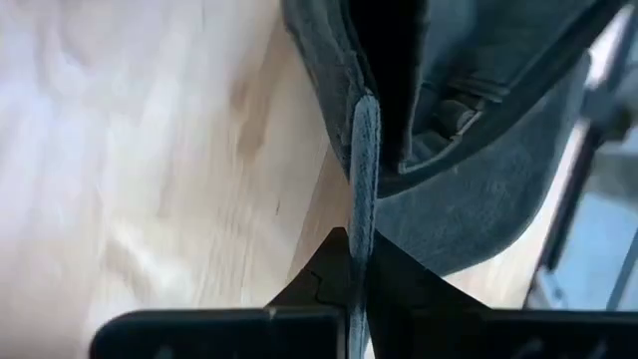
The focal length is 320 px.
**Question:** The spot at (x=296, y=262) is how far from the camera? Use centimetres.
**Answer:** 19.1cm

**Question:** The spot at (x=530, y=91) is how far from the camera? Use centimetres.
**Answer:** 20.2cm

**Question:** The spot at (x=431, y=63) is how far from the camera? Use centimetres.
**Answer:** 18.2cm

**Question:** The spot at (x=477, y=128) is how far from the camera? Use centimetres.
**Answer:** 19.0cm

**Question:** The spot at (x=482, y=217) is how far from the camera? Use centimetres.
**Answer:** 20.9cm

